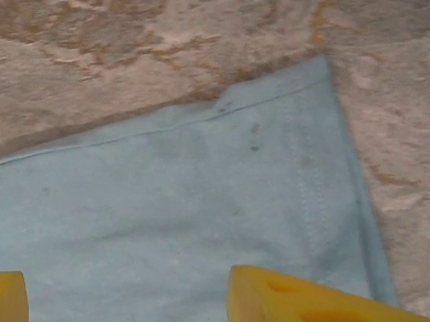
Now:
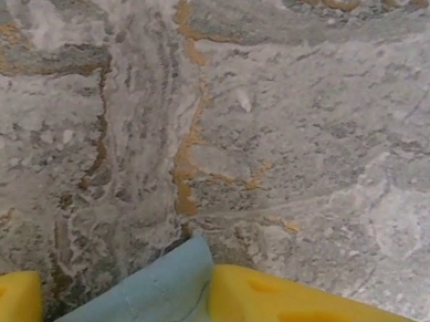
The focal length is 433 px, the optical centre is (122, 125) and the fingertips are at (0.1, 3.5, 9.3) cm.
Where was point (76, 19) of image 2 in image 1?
out of view
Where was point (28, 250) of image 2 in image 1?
[227, 55]
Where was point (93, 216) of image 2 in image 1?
[264, 41]
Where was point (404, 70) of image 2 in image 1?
out of view
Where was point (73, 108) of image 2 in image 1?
out of view
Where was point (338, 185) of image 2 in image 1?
[413, 36]
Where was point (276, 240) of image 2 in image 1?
[368, 65]
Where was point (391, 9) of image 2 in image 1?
out of view
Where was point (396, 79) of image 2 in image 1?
out of view
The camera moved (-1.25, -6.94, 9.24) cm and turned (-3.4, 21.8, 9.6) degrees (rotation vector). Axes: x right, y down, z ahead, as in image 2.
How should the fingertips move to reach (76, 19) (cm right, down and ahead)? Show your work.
Same point in image 1: out of view, so can't triangulate
Depth by eye ~ 8.9 cm
Right of the camera = (x - centre x) * depth / focal length = (76 - 122) * 8.9 / 433 = -0.9 cm
Down from the camera = (y - centre y) * depth / focal length = (19 - 125) * 8.9 / 433 = -2.2 cm
Offset = (right, down, depth) - fingertips = (-0.9, -2.2, 8.9) - (0.1, 3.5, 9.3) = (-1.0, -5.7, -0.4) cm
If I closed now, would that point be between the fingertips? no
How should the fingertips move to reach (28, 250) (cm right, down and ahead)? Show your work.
Same point in image 1: (227, 55)
Lens distortion: small
Without the rotation = (227, 55) rotated by (3.4, -21.8, -9.6) degrees = (45, 27)
Shift in y = 27 - 250 = -223 px
Pixels from centre = 27 - 125 = -98 px
Depth = (focal length * move down - pixels from centre * move ahead) / shift = (433 * (-6.94) - (-98) * 9.24) / (-223) = (-3005.02 - (-905.52)) / (-223) = -2099.5 / (-223) = 9.4 cm
Right of the camera = (x - centre x) * depth / focal length = (28 - 122) * 9.4 / 433 = -2.0 cm
Down from the camera = (y - centre y) * depth / focal length = (250 - 125) * 9.4 / 433 = 2.7 cm
Offset = (right, down, depth) - fingertips = (-2.0, 2.7, 9.4) - (0.1, 3.5, 9.3) = (-2.1, -0.8, 0.1) cm
If I closed now, would that point be between the fingertips? maybe
